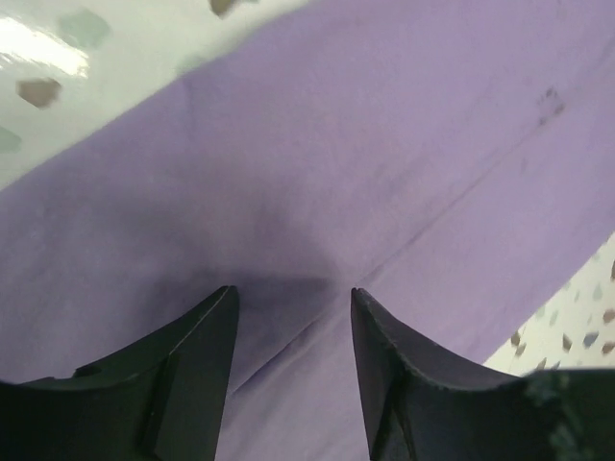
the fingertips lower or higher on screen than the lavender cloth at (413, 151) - lower
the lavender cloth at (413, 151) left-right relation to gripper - right
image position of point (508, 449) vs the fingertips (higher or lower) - lower
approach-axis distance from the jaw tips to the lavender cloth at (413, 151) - 6.7 centimetres
